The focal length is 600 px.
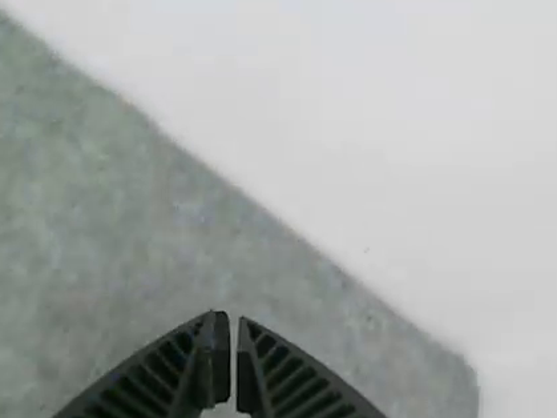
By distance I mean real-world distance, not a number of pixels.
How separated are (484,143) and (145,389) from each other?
1.064 ft

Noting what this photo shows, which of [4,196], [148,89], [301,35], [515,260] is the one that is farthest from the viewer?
[515,260]

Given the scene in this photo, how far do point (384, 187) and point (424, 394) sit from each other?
7.67 inches

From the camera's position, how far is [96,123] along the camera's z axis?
359mm

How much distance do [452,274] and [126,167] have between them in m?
0.276

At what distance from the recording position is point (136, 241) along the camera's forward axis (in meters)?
0.345

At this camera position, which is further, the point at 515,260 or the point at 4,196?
the point at 515,260

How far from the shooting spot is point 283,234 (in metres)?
0.450

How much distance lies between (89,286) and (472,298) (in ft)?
1.088

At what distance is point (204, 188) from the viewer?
0.405 meters

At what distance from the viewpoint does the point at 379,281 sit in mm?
507

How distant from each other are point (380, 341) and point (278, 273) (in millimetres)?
119

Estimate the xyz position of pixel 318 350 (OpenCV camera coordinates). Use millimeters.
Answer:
(28, 101, 424)

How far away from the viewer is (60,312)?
294 millimetres

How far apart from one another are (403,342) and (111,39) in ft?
1.095

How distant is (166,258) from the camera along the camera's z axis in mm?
357

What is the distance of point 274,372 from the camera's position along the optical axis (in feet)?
0.365

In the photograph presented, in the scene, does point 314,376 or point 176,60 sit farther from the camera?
point 176,60

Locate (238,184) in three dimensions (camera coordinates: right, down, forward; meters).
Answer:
(-0.029, -0.018, 0.435)

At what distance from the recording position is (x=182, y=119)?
398 mm

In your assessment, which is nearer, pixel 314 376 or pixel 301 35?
pixel 314 376

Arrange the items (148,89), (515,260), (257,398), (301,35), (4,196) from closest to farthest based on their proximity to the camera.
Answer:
(257,398) → (4,196) → (301,35) → (148,89) → (515,260)

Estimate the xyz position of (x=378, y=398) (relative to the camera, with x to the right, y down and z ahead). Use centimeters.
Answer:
(7.6, 14.4, 45.2)
